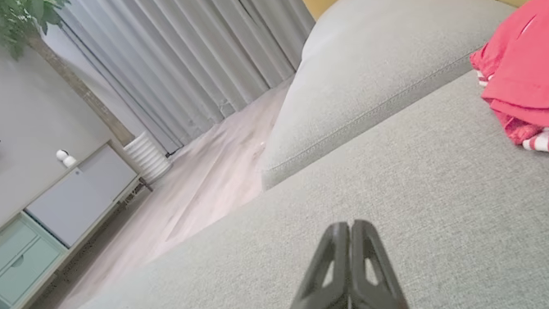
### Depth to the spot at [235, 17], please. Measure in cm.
387.5 cm

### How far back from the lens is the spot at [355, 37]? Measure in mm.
1106 mm

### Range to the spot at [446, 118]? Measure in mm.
354 mm

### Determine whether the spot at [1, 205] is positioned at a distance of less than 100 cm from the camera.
nope

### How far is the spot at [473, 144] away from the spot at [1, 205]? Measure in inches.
118.5 in

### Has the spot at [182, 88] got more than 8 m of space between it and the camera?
nope

